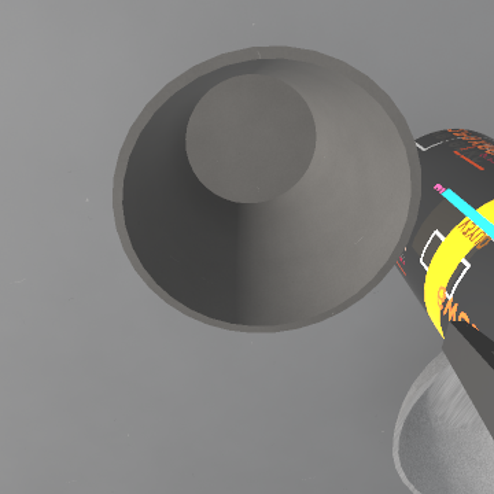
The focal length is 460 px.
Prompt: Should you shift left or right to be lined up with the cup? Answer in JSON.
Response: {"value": "right"}

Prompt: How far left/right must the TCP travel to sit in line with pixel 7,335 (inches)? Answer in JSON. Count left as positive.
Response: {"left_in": 4.6}

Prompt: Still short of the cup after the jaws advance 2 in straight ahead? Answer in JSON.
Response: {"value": true}

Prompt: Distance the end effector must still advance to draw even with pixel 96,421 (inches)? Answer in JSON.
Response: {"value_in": 5.1}

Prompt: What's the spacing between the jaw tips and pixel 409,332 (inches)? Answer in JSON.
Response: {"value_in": 7.7}

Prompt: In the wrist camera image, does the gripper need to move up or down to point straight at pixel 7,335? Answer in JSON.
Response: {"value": "down"}

